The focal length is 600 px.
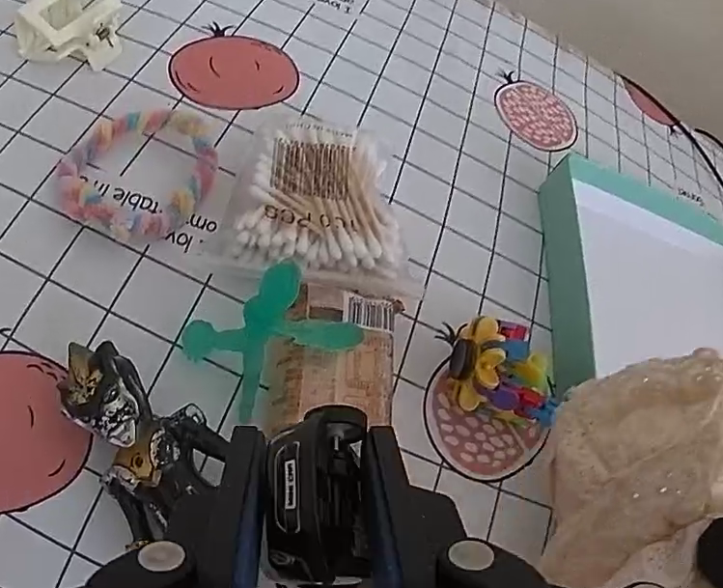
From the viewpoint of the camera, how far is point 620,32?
48.2cm

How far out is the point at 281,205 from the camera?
236mm

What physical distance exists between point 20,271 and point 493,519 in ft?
0.714

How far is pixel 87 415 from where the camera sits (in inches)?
6.63

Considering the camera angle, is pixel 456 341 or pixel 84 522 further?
pixel 456 341

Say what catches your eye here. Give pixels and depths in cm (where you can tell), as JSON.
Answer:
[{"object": "cotton swab pack", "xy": [310, 200], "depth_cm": 24.1}, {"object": "pastel braided ring", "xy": [136, 190]}, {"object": "colourful flower toy", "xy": [493, 374], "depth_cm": 22.7}, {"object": "long snack packet", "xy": [339, 374], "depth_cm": 20.9}, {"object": "dark figurine", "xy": [126, 432], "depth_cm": 17.1}, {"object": "small black toy car", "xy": [317, 499], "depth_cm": 9.8}]

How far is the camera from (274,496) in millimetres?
102

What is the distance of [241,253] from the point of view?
8.97 inches

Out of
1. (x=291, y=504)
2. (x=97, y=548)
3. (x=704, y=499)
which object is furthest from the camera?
(x=97, y=548)

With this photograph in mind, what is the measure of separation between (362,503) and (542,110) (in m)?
0.342

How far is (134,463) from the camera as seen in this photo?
0.551 feet

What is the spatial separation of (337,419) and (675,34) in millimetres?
535

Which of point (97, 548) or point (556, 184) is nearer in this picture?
point (97, 548)

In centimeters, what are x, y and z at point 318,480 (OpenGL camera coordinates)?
(-0.7, -3.2, -10.0)

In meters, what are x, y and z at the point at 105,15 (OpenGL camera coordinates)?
(-0.122, 0.137, -0.248)

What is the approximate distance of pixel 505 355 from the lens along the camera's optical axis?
0.736 feet

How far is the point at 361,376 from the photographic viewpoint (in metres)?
0.211

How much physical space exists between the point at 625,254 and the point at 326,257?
0.642 ft
